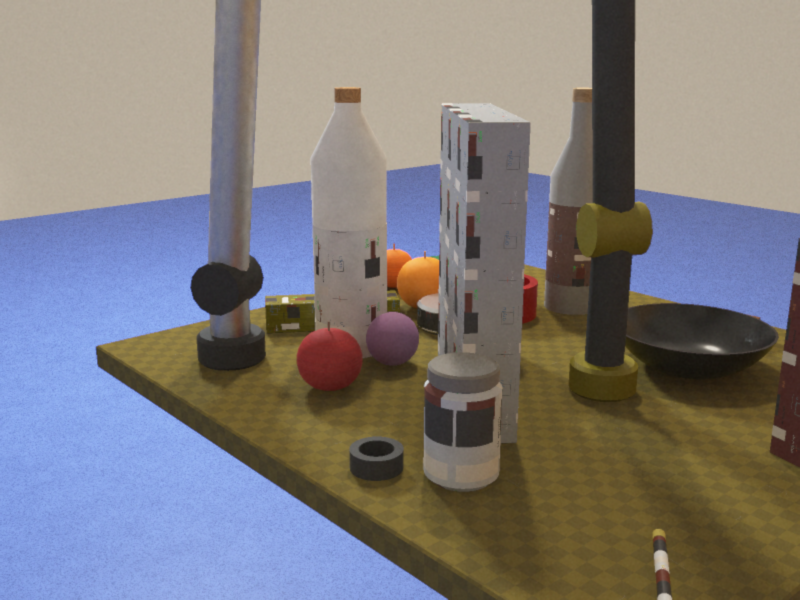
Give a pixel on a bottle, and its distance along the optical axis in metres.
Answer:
(349,221), 0.995 metres

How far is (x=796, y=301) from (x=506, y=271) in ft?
0.826

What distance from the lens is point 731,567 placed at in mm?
637

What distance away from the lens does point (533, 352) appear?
1.065 meters

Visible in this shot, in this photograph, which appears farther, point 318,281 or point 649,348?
point 318,281

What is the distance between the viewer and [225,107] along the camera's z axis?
92.8 centimetres

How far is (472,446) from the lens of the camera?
28.49 inches

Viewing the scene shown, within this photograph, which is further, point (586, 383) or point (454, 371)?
point (586, 383)

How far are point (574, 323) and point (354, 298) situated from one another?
324 mm

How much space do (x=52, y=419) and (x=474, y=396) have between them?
2012 millimetres

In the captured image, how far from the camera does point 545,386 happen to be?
0.962m

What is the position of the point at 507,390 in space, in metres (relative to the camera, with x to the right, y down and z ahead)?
(0.100, 0.084, 0.813)

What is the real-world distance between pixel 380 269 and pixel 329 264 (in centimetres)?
6.1

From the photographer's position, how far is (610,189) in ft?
2.873

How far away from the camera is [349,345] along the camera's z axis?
0.928 metres

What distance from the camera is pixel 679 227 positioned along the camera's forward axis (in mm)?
4829

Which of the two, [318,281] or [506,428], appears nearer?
[506,428]

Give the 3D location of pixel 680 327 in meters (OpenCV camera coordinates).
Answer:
(0.346, 0.034, 1.084)
